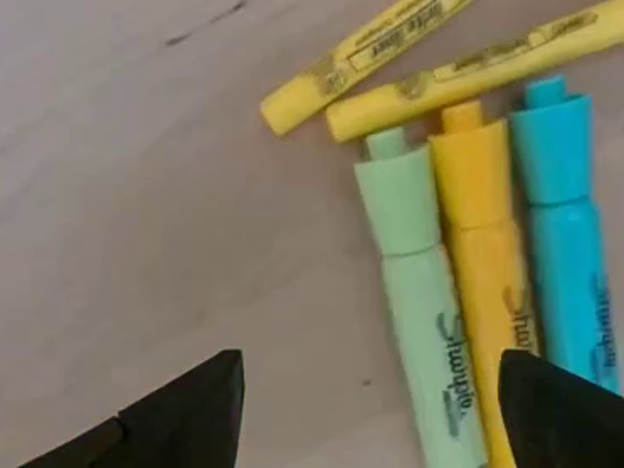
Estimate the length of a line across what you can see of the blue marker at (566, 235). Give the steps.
True span ~ 1.6 cm
Opposite edges: (532, 239), (600, 232)
Apparent span = sqrt((600 - 532)**2 + (239 - 232)**2) = 68 px
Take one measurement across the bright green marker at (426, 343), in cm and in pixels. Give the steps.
True span ~ 1.7 cm
Opposite edges: (399, 349), (465, 336)
Apparent span = sqrt((465 - 399)**2 + (349 - 336)**2) = 67 px
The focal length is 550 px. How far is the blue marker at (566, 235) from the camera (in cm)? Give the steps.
Distance from the camera = focal length * true span / apparent span = 550 * 1.6 / 68 = 12.9 cm
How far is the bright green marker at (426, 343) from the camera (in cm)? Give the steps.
Distance from the camera = focal length * true span / apparent span = 550 * 1.7 / 67 = 14.0 cm
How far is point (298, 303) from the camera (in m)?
0.146
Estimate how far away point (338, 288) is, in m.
0.147
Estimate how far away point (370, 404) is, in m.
0.157
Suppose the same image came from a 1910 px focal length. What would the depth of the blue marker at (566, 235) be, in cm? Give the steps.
Distance from the camera = focal length * true span / apparent span = 1910 * 1.6 / 68 = 44.9 cm
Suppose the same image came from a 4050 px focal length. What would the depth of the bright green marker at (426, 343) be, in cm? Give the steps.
Distance from the camera = focal length * true span / apparent span = 4050 * 1.7 / 67 = 102.8 cm
